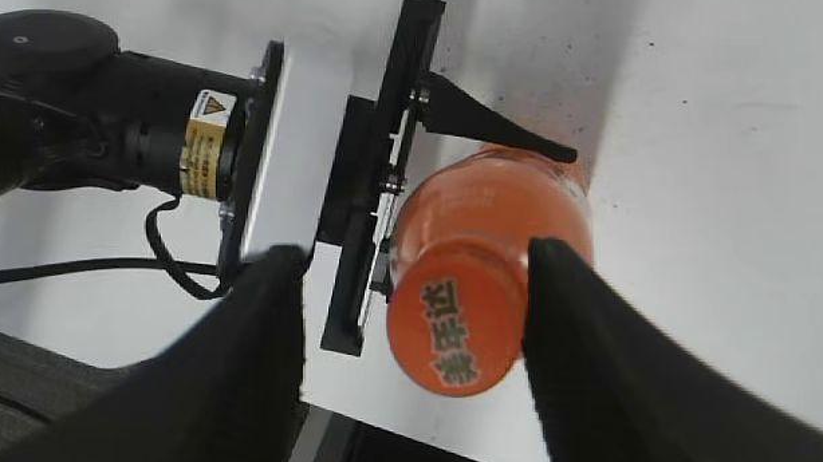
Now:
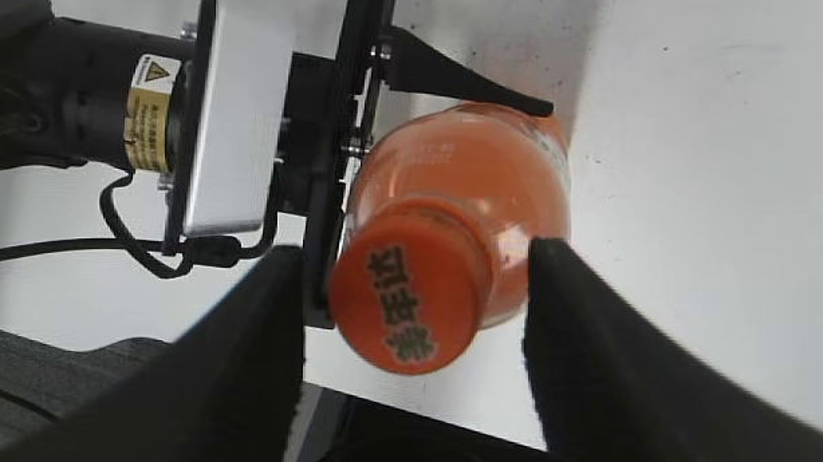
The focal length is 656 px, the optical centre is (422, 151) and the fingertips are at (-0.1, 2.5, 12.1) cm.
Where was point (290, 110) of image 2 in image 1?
[340, 148]
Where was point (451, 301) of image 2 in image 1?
[493, 332]
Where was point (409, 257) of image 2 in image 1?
[459, 290]
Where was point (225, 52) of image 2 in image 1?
[291, 96]
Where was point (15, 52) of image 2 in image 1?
[86, 83]
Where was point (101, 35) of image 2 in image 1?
[165, 70]
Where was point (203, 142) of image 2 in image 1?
[263, 176]
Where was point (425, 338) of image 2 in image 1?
[470, 364]
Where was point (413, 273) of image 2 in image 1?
[462, 305]
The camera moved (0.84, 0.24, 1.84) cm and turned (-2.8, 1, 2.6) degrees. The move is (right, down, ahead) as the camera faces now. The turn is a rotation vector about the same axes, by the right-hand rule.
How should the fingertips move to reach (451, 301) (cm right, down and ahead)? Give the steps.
Match in image 1: (493, 332)
Lens distortion: small
With the camera's turn undone = (493, 332) rotated by (2.8, -1, -2.6) degrees = (488, 295)
Shift in x = 488 - 451 = 37 px
Pixels from centre = 488 - 422 = 66 px
Depth = (focal length × move right - pixels from centre × move ahead) / shift = (656 × 0.84 - 66 × 1.84) / 37 = (551.04 - 121.44) / 37 = 429.6 / 37 = 11.6 cm
Right of the camera = (x - centre x) × depth / focal length = (451 - 422) × 11.6 / 656 = 0.5 cm
Down from the camera = (y - centre y) × depth / focal length = (301 - 151) × 11.6 / 656 = 2.7 cm
Offset = (right, down, depth) - fingertips = (0.5, 2.7, 11.6) - (-0.1, 2.5, 12.1) = (0.6, 0.2, -0.5) cm
Between the fingers? yes
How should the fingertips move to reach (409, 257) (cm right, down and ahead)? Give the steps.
Match in image 1: (459, 290)
Lens distortion: small
With the camera's turn undone = (459, 290) rotated by (2.8, -1, -2.6) degrees = (453, 255)
Shift in x = 453 - 409 = 44 px
Pixels from centre = 453 - 422 = 31 px
Depth = (focal length × move right - pixels from centre × move ahead) / shift = (656 × 0.84 - 31 × 1.84) / 44 = (551.04 - 57.04) / 44 = 494 / 44 = 11.2 cm
Right of the camera = (x - centre x) × depth / focal length = (409 - 422) × 11.2 / 656 = -0.2 cm
Down from the camera = (y - centre y) × depth / focal length = (257 - 151) × 11.2 / 656 = 1.8 cm
Offset = (right, down, depth) - fingertips = (-0.2, 1.8, 11.2) - (-0.1, 2.5, 12.1) = (-0.1, -0.7, -0.9) cm
Between the fingers? maybe
